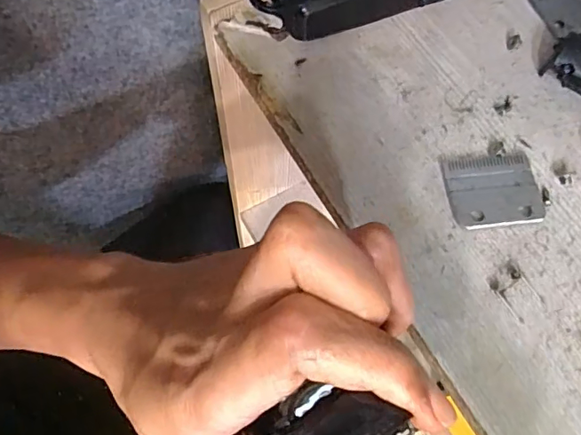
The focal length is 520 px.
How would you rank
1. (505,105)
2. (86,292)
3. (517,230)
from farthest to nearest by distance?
(505,105) > (517,230) > (86,292)

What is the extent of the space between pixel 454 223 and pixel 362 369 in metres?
0.149

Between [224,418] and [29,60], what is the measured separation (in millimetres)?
404

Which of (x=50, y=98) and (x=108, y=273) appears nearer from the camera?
(x=108, y=273)

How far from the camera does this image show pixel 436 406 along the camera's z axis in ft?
0.447

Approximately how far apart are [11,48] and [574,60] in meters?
0.412

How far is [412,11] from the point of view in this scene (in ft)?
1.021

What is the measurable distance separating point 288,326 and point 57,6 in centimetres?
39.3

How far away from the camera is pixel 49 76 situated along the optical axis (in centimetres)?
46.6

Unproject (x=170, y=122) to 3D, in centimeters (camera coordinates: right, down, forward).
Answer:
(-14.3, -11.2, 61.4)

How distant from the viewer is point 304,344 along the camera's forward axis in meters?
0.130

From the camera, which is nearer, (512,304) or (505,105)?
(512,304)

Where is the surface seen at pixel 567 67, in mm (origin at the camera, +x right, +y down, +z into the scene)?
(151, -82, 281)

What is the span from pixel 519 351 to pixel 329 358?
5.63 inches

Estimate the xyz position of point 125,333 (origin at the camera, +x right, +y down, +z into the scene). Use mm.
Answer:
(-64, 45, 204)

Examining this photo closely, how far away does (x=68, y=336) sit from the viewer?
226 mm

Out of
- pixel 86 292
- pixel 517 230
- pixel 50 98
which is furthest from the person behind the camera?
pixel 50 98

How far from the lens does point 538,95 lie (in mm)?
291

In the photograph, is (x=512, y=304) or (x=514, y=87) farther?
(x=514, y=87)

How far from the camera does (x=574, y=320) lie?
9.51 inches

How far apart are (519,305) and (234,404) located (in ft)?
0.514

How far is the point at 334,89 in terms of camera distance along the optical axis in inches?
11.53

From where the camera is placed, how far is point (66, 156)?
567 mm
